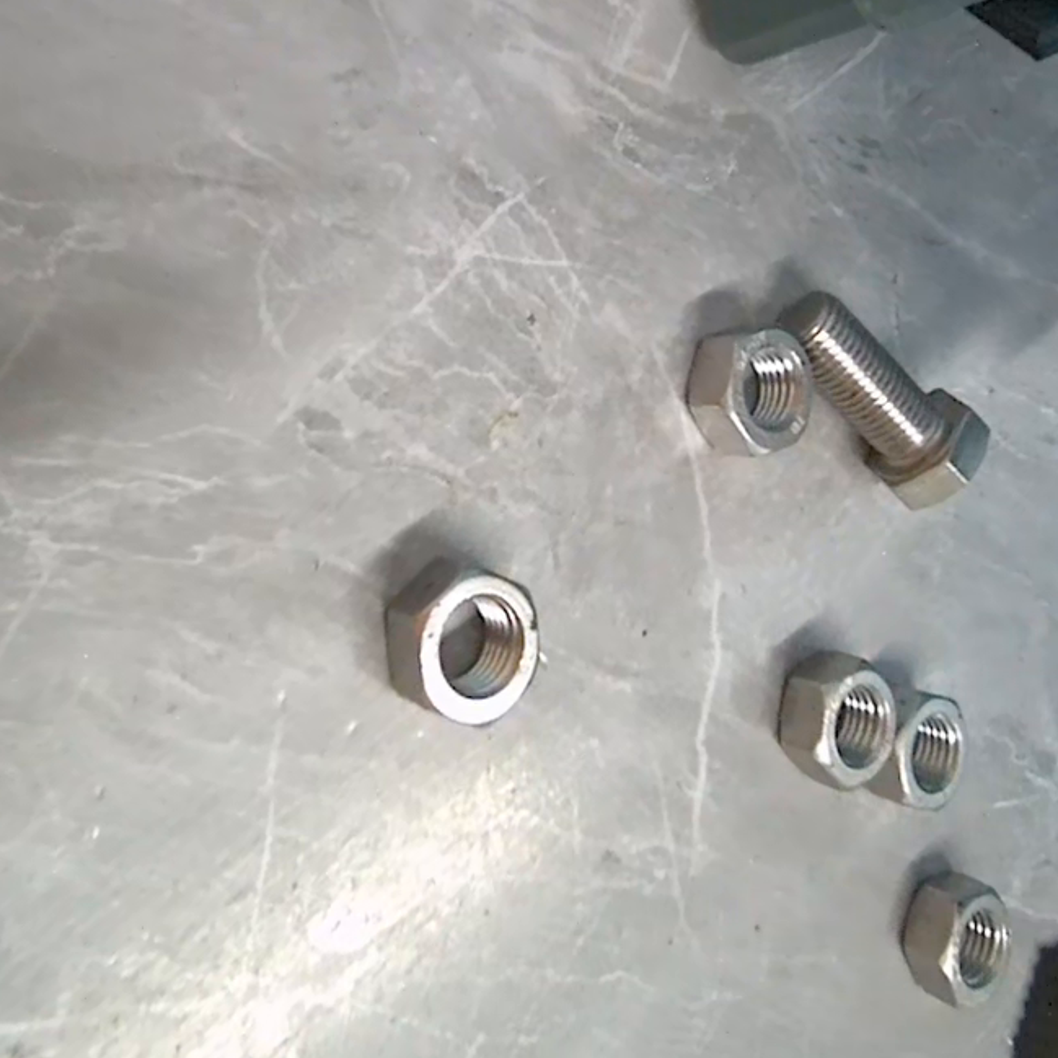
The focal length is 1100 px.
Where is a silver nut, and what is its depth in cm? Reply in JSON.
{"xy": [458, 618], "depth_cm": 19.3}
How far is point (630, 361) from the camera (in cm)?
21.7
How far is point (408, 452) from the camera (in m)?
0.191
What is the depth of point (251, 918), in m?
0.174
